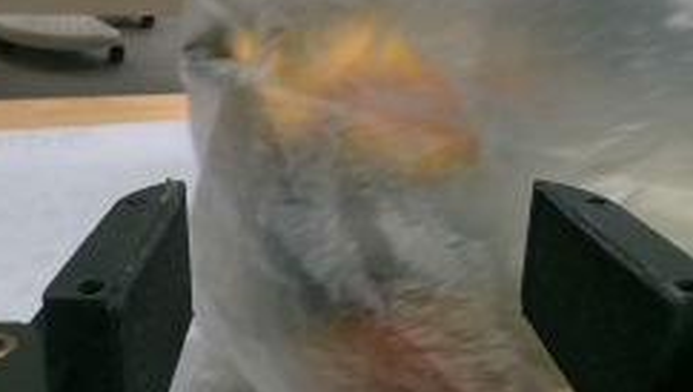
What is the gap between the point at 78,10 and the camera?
4.604 feet

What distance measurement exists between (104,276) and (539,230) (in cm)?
6.5

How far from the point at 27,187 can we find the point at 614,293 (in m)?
0.407

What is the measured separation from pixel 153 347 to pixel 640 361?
60mm

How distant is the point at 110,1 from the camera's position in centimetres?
142.7

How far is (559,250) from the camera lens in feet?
0.309

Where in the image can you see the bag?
[551, 64]

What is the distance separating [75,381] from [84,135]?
1.445 feet

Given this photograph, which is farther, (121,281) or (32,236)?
(32,236)

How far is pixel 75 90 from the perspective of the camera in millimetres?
1718

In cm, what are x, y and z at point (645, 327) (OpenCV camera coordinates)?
(3.5, 1.5, 7.5)

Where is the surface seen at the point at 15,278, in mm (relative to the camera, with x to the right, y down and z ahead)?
(-186, 47, 334)

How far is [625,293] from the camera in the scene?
7.9 centimetres

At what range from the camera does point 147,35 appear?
2120 millimetres

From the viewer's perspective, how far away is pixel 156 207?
0.087 meters

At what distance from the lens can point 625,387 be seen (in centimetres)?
7.9

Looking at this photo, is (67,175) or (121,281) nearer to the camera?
(121,281)
